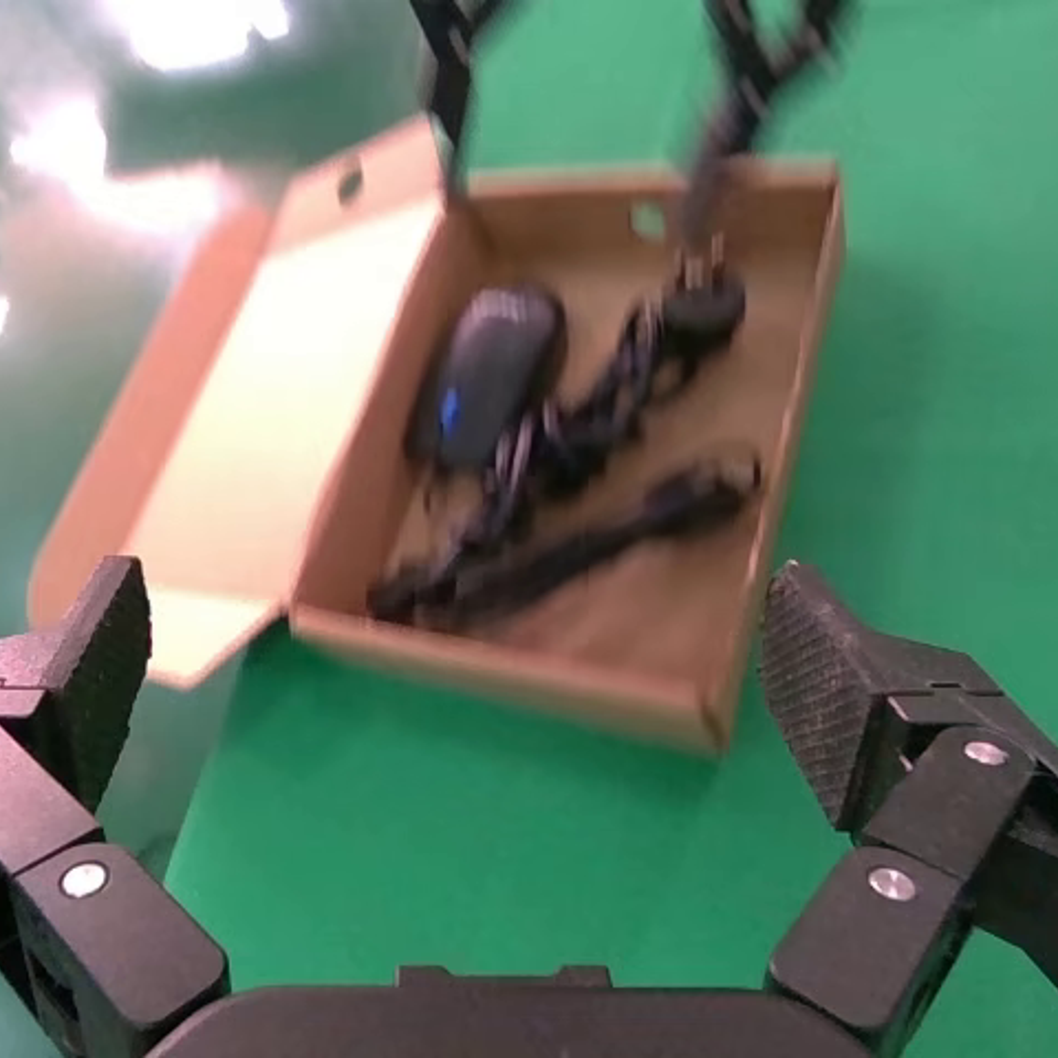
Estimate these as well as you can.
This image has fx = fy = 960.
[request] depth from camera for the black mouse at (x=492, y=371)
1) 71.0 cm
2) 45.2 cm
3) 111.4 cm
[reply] 2
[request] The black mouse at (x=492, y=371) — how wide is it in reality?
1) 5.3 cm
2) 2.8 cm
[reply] 1
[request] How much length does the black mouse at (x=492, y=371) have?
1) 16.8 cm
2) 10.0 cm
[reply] 2
